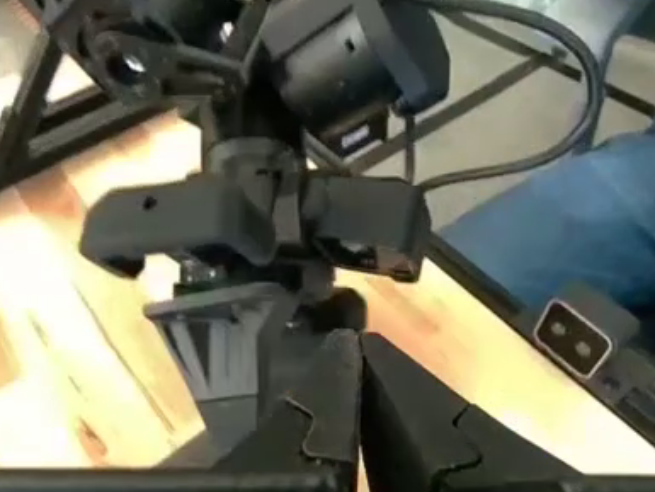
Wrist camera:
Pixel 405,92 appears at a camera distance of 24.3cm.
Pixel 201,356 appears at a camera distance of 22.3cm.
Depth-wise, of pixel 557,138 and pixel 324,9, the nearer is pixel 324,9.
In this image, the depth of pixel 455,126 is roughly 179.4cm.
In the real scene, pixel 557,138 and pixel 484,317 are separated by 152.6cm, point to point.
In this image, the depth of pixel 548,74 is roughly 196.7cm.
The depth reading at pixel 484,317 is 38.4cm.
